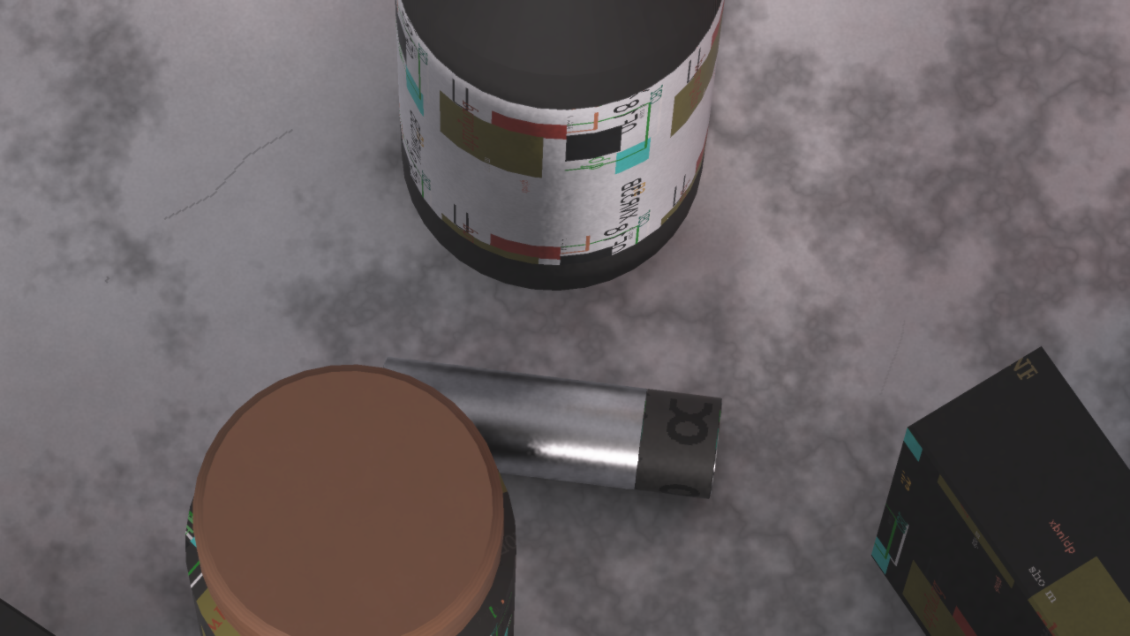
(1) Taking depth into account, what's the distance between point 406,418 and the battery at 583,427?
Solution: 108 mm
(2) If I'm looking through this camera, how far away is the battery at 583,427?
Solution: 888 mm
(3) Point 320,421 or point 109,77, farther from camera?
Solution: point 109,77
